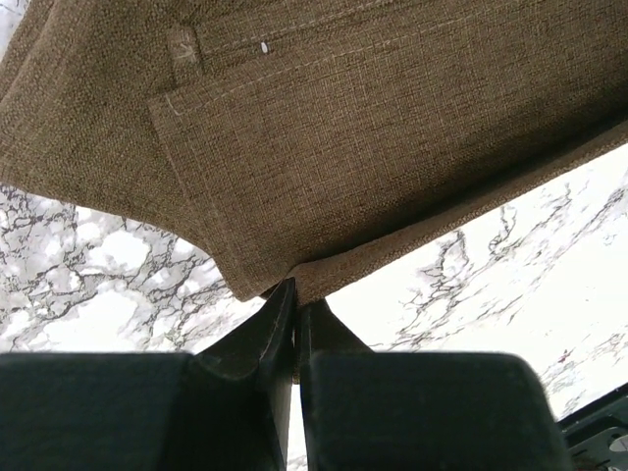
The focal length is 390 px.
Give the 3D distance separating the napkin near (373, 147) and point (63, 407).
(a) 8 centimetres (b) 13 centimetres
b
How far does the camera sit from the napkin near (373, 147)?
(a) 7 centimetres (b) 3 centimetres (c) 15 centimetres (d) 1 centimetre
c
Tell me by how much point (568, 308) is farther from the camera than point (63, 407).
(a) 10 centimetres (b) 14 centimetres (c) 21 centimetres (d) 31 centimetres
c
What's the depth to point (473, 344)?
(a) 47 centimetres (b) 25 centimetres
b
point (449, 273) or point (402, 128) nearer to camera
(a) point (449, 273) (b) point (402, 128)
b
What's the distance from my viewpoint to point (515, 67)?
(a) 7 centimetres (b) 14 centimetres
b
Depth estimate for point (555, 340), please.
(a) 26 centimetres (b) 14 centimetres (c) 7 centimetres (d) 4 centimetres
a
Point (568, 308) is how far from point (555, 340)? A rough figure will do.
3 centimetres.
